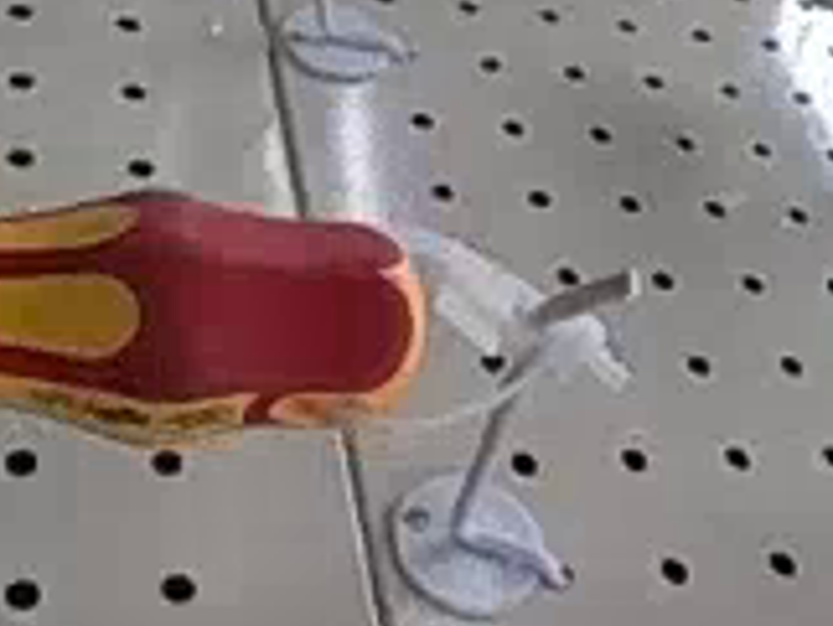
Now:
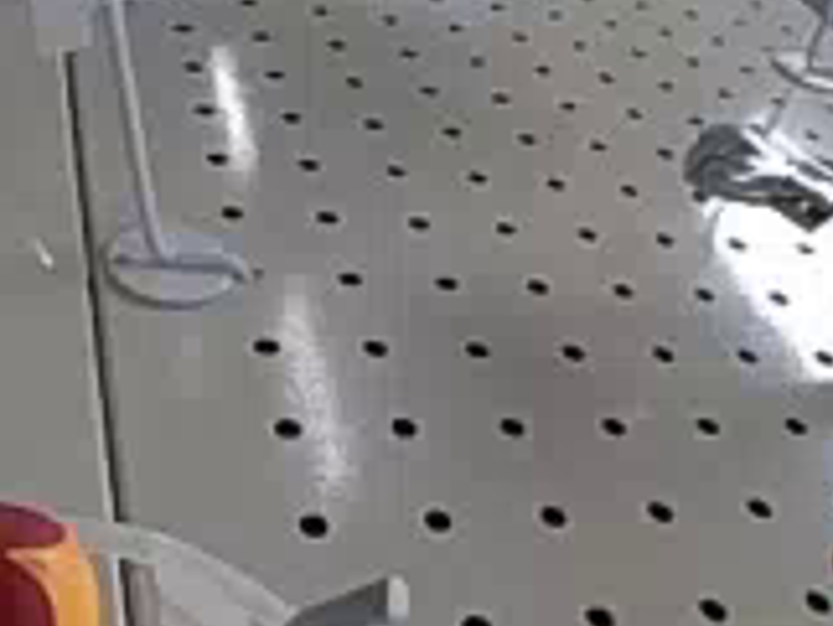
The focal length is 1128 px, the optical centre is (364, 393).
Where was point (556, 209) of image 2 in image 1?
[673, 10]
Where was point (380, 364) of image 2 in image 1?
[517, 142]
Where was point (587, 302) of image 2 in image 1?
[698, 99]
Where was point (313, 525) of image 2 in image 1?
hidden
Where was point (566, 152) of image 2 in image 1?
out of view
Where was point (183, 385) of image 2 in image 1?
[355, 149]
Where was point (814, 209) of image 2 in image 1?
out of view
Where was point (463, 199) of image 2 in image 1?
out of view
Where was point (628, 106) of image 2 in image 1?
out of view
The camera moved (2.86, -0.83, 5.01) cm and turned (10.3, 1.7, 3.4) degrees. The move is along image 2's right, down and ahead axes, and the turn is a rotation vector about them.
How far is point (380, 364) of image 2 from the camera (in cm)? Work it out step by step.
In image 1: (517, 142)
Lens distortion: small
Corrected for the turn = (517, 142) rotated by (-10.3, -1.7, -3.4) degrees = (471, 342)
Shift in x = 471 − 380 = 91 px
Pixels from centre = 471 − 364 = 107 px
Depth = (focal length × move right − pixels from centre × move ahead) / shift = (1128 × 2.86 − 107 × 5.01) / 91 = (3226.08 − 536.07) / 91 = 2690.01 / 91 = 29.6 cm
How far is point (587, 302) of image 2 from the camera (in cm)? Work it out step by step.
In image 1: (698, 99)
Lens distortion: small
Corrected for the turn = (698, 99) rotated by (-10.3, -1.7, -3.4) degrees = (641, 292)
Shift in x = 641 − 587 = 54 px
Pixels from centre = 641 − 364 = 277 px
Depth = (focal length × move right − pixels from centre × move ahead) / shift = (1128 × 2.86 − 277 × 5.01) / 54 = (3226.08 − 1387.77) / 54 = 1838.31 / 54 = 34.0 cm
